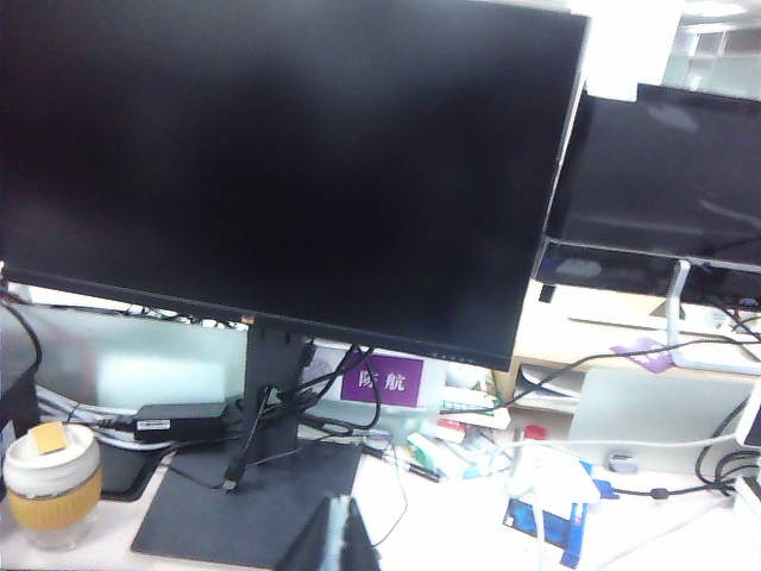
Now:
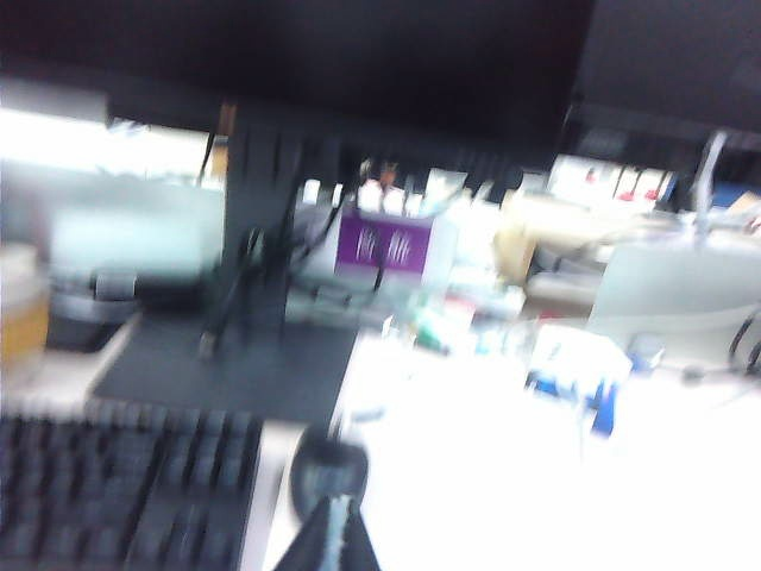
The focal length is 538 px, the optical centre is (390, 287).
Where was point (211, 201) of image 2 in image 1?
[234, 344]
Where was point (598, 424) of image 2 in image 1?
[566, 558]
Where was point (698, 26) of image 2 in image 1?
[657, 176]
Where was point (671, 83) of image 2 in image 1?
[635, 223]
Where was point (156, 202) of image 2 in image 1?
[186, 351]
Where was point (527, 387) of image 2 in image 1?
[506, 520]
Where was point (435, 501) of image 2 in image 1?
out of view
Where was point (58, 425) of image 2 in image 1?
out of view
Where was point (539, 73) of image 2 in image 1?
[494, 299]
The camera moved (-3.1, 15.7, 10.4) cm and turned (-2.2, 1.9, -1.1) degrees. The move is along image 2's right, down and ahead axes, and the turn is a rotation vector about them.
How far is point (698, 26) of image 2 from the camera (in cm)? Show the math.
Match in image 1: (657, 176)
Lens distortion: small
With the camera's turn undone = (657, 176) rotated by (2.2, -1.9, 1.1) degrees = (640, 161)
Disparity in y = 161 − 26 = 135 px
Pixels from centre = 161 − 287 = -126 px
Depth = (focal length × move down − pixels from centre × move ahead) / disparity = (538 × 15.7 − (-126) × 10.4) / 135 = (8446.6 − (-1310.4)) / 135 = 9757 / 135 = 72.3 cm
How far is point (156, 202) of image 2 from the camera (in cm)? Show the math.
Match in image 1: (186, 351)
Lens distortion: small
With the camera's turn undone = (186, 351) rotated by (2.2, -1.9, 1.1) degrees = (165, 327)
Disparity in y = 327 − 202 = 125 px
Pixels from centre = 327 − 287 = 40 px
Depth = (focal length × move down − pixels from centre × move ahead) / disparity = (538 × 15.7 − 40 × 10.4) / 125 = (8446.6 − 416) / 125 = 8030.6 / 125 = 64.2 cm
